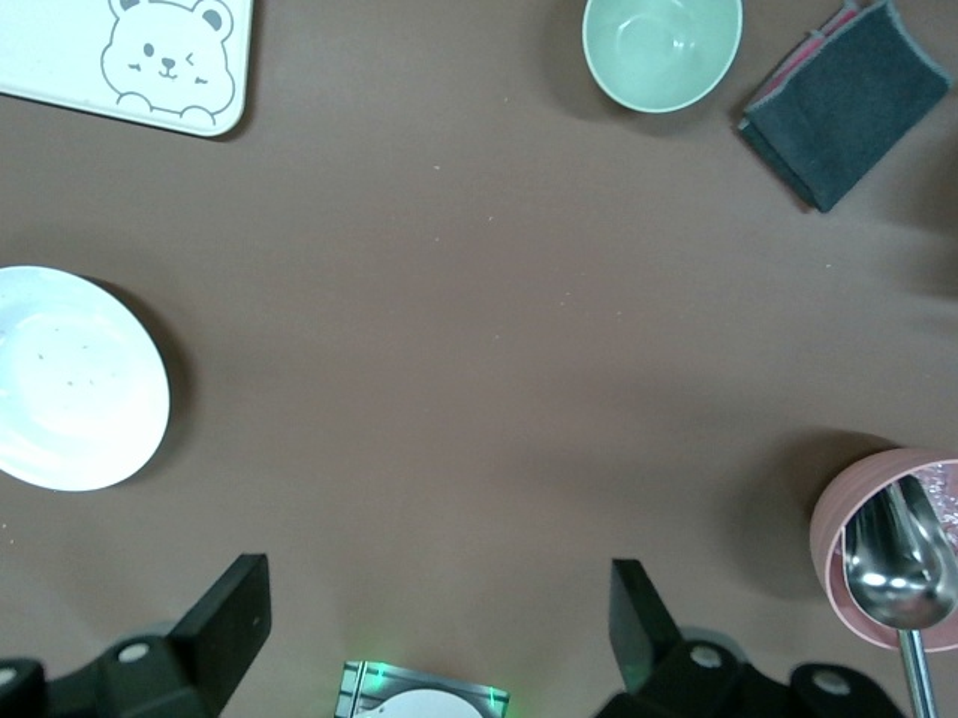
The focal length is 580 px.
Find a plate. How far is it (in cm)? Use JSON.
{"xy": [84, 388], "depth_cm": 57.7}
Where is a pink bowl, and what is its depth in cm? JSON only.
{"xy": [870, 474], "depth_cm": 51.9}
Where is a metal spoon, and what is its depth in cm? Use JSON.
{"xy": [900, 554], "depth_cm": 53.9}
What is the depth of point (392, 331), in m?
0.563
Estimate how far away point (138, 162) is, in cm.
52.5
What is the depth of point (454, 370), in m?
0.573
